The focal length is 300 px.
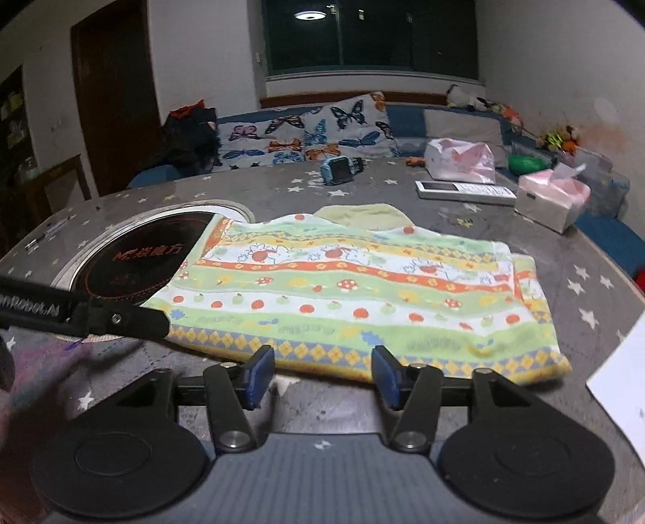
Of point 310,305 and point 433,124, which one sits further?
point 433,124

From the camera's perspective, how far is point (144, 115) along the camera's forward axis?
6.157ft

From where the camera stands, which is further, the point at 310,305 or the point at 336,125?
the point at 336,125

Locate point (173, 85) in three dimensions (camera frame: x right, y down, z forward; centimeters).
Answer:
(-113.7, -147.5, 173.0)

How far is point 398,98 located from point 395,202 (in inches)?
87.07

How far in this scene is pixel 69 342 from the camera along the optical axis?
8.17 inches

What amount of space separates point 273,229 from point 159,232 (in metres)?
0.216

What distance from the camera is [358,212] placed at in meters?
0.344

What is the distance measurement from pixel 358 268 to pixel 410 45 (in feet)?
10.088

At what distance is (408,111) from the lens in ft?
5.945

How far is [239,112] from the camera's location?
6.327ft

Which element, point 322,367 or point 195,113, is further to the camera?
point 195,113

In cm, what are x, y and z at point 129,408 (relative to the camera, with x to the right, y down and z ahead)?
(-4.8, 3.2, 5.8)

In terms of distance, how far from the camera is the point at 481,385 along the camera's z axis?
74 millimetres

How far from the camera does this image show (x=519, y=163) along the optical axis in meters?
1.495

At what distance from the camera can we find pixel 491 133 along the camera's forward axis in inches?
68.43

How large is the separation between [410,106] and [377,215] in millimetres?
1974

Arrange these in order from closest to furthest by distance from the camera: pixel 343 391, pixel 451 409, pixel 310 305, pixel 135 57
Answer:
pixel 451 409, pixel 343 391, pixel 310 305, pixel 135 57

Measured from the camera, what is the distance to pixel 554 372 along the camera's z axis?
136 millimetres

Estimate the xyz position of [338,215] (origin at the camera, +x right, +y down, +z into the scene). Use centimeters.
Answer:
(1.8, -7.3, 34.0)

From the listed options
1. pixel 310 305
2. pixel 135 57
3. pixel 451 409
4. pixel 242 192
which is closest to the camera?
pixel 451 409

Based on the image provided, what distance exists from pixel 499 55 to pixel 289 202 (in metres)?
2.905

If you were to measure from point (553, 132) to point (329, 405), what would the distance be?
232.6 cm
